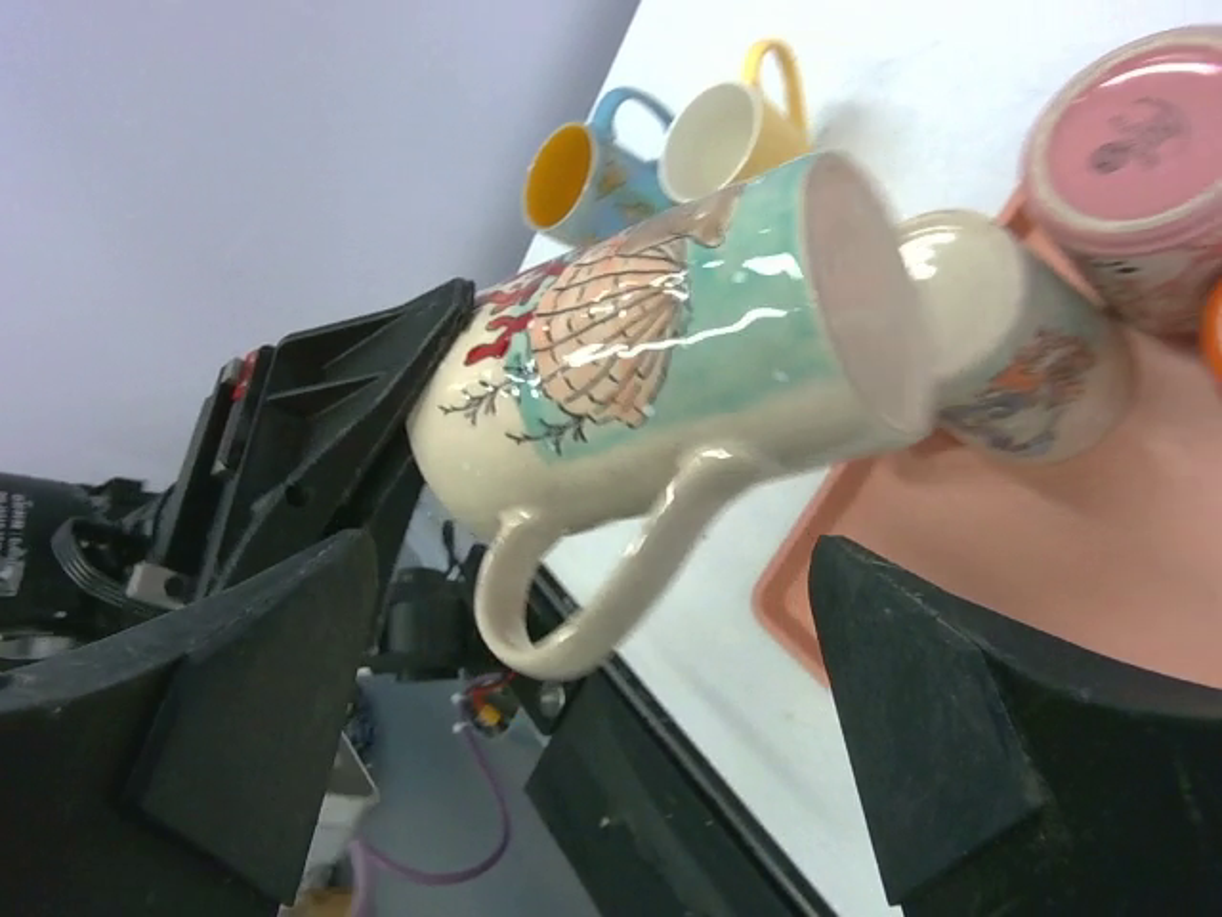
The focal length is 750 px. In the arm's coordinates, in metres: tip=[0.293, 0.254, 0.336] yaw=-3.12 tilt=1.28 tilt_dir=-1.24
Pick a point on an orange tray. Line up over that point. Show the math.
Orange tray: pixel (1093, 549)
Going straight down, the gripper lands at: (1071, 625)
Error right in the picture ~ 0.018 m
Error up in the picture ~ 0.035 m
Picture right, in the arm's axes = (cos(yaw), sin(yaw)) = (cos(-3.12), sin(-3.12)) = (-1.000, -0.022)
Picture up, in the arm's axes = (-sin(yaw), cos(yaw)) = (0.022, -1.000)
Move = error right * picture right + error up * picture up = 0.018 * (-1.000, -0.022) + 0.035 * (0.022, -1.000) = (-0.017, -0.035) m
Target = tip + move = (0.293, 0.254) + (-0.017, -0.035) = (0.276, 0.219) m
Length of the move = sqrt((-0.017)**2 + (-0.035)**2) = 0.039 m
Lined up before moving (within 0.02 m)? 0.039 >= 0.02, so no
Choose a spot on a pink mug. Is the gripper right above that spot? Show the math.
Pink mug: pixel (1121, 157)
Going straight down, the gripper lands at: (1071, 625)
Error right in the picture ~ 0.076 m
Error up in the picture ~ 0.160 m
Picture right, in the arm's axes = (cos(yaw), sin(yaw)) = (cos(-3.12), sin(-3.12)) = (-1.000, -0.022)
Picture up, in the arm's axes = (-sin(yaw), cos(yaw)) = (0.022, -1.000)
Move = error right * picture right + error up * picture up = 0.076 * (-1.000, -0.022) + 0.160 * (0.022, -1.000) = (-0.072, -0.162) m
Target = tip + move = (0.293, 0.254) + (-0.072, -0.162) = (0.221, 0.092) m
Length of the move = sqrt((-0.072)**2 + (-0.162)**2) = 0.177 m
Lined up (within 0.02 m)? 0.177 >= 0.02, so no
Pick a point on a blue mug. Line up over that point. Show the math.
Blue mug: pixel (592, 190)
Going straight down, the gripper lands at: (1071, 625)
Error right in the picture ~ -0.230 m
Error up in the picture ~ 0.312 m
Picture right, in the arm's axes = (cos(yaw), sin(yaw)) = (cos(-3.12), sin(-3.12)) = (-1.000, -0.022)
Picture up, in the arm's axes = (-sin(yaw), cos(yaw)) = (0.022, -1.000)
Move = error right * picture right + error up * picture up = -0.230 * (-1.000, -0.022) + 0.312 * (0.022, -1.000) = (0.237, -0.307) m
Target = tip + move = (0.293, 0.254) + (0.237, -0.307) = (0.530, -0.053) m
Length of the move = sqrt(0.237**2 + (-0.307)**2) = 0.388 m
Lined up before moving (within 0.02 m)? 0.388 >= 0.02, so no
